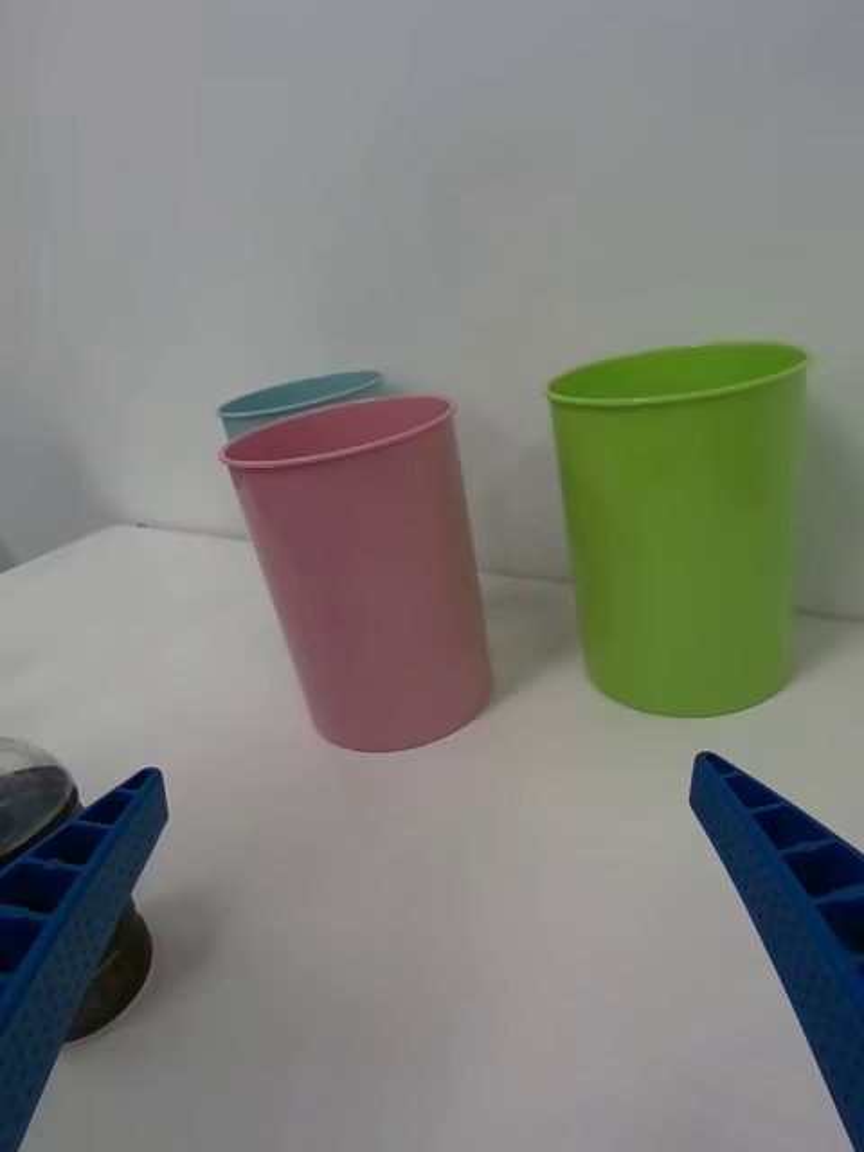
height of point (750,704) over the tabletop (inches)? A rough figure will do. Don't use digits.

Zero inches

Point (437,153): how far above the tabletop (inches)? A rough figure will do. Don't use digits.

Fifteen inches

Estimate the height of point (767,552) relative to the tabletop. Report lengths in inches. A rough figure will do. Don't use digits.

Four inches

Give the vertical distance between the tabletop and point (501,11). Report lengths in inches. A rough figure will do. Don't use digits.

Eighteen inches

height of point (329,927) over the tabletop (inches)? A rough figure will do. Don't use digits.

Zero inches

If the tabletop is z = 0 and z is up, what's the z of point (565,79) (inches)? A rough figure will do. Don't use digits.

Sixteen inches

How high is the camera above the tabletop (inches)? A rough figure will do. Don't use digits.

Twelve inches

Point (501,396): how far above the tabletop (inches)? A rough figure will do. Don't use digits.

Seven inches

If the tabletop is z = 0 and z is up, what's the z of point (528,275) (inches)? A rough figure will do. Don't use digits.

Eleven inches

